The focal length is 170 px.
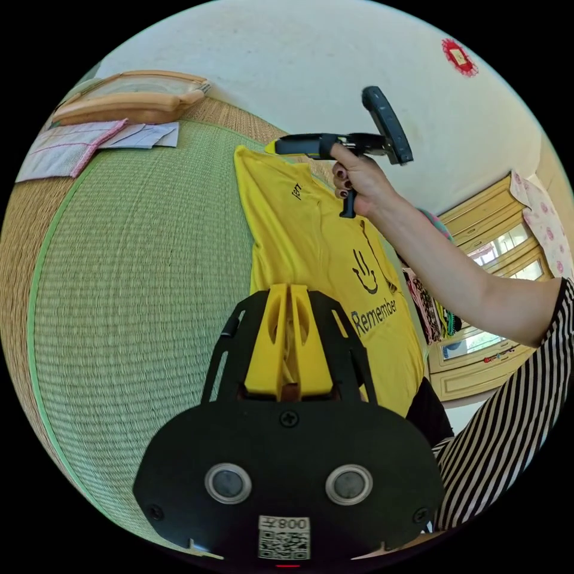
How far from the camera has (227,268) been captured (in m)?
0.242

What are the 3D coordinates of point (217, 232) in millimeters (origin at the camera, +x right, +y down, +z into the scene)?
(-116, -96, 251)

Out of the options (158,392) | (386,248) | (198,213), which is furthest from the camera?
(386,248)

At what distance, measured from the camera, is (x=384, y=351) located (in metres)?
0.443

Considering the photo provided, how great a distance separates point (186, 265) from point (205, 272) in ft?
0.092

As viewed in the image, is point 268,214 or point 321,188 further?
point 321,188

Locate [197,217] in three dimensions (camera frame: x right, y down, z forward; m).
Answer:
(-0.150, -0.120, 0.235)

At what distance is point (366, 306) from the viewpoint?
1.474 ft

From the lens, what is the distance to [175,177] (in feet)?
0.743

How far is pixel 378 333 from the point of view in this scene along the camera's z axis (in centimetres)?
44.8

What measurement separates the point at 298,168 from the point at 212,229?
1.406 feet

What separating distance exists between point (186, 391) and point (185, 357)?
41 millimetres

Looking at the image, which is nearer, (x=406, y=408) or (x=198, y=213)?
(x=198, y=213)

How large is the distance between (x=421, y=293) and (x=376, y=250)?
74.4 cm

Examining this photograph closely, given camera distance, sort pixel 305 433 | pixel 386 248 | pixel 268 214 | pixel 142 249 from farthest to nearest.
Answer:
pixel 386 248, pixel 268 214, pixel 142 249, pixel 305 433

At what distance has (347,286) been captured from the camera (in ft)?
1.371

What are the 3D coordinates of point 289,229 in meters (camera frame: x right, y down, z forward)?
(0.001, -0.132, 0.340)

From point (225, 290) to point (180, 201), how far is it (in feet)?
0.573

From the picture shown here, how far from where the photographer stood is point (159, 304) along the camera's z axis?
16.7cm

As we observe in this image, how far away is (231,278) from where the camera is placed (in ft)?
0.786

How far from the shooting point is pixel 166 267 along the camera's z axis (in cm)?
18.4

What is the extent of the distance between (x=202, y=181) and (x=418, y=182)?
1.916 metres

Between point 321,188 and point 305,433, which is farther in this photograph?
point 321,188
